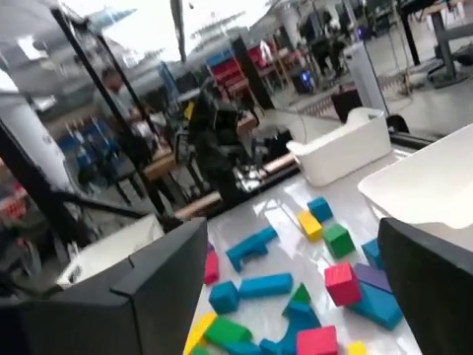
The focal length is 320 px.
1. Suppose two grippers wait at opposite side edges of the image. Which one, right or left, has the shorter reach to the green block at (339,245)?
Right.
2. Trimming the image upward from its lower edge, which of the red block at (342,281) or the yellow block at (308,222) is the last to be trimmed off?
The yellow block.
3. Were the two exactly the same model, which would appear tinier in this gripper's view, the yellow block at (308,222) or the red block at (342,281)?
The yellow block.
